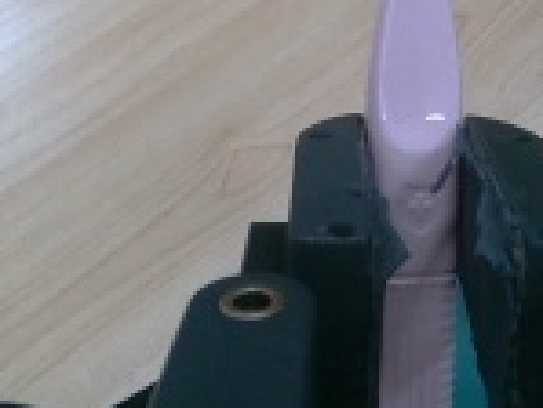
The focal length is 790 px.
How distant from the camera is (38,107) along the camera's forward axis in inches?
11.78

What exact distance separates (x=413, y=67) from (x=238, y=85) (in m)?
0.194

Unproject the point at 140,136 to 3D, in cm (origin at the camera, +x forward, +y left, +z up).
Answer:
(29.0, 4.6, 2.4)

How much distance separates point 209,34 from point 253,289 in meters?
0.251

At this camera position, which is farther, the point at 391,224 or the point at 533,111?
the point at 533,111

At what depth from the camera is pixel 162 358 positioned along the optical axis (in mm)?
244

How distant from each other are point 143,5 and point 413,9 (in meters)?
0.228

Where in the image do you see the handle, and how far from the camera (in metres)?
(413, 67), 0.113 metres

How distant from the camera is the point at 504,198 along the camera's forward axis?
8.6 centimetres

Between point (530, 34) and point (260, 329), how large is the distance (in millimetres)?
275

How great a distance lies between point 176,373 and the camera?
0.226 ft

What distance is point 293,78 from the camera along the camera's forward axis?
0.304m

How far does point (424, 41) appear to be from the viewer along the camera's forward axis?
11.4cm

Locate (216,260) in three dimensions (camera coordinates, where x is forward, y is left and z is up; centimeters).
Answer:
(26.2, 1.7, -1.8)

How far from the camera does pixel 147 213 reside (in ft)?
0.896

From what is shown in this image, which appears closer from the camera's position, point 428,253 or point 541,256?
point 541,256

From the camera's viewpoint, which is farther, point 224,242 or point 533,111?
point 533,111

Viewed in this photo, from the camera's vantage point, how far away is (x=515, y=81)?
0.300 meters
